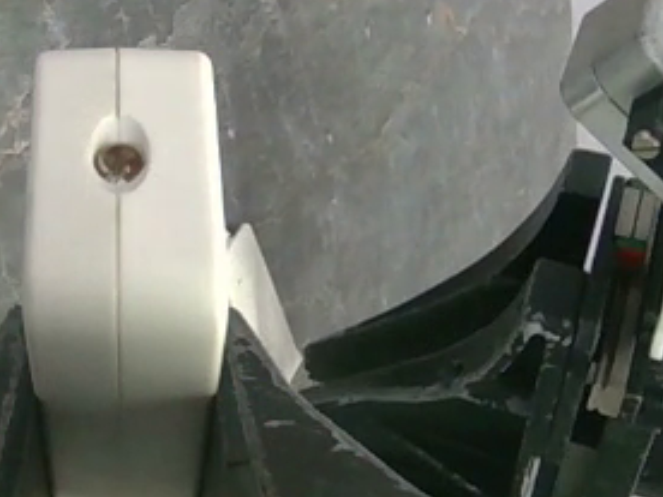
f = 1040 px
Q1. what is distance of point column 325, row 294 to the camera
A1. The distance from the camera to point column 325, row 294 is 0.392 meters.

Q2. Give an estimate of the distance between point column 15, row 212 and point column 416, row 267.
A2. The Euclidean distance from point column 15, row 212 to point column 416, row 267 measures 0.263 meters.

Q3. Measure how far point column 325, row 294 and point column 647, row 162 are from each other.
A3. distance from point column 325, row 294 to point column 647, row 162 is roughly 0.179 meters

